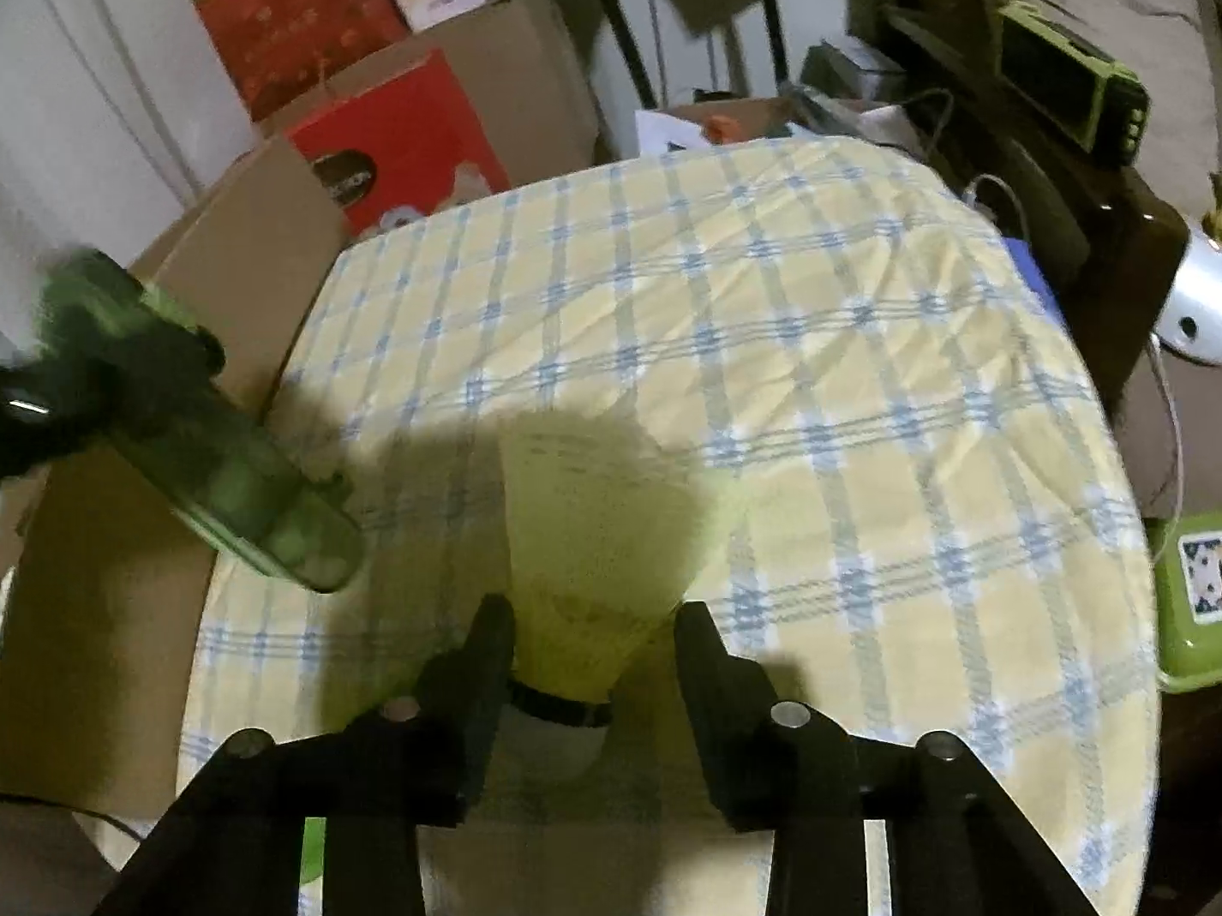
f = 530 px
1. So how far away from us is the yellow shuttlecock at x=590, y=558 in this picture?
About 4 in.
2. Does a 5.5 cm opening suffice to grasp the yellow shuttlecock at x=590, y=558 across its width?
Yes.
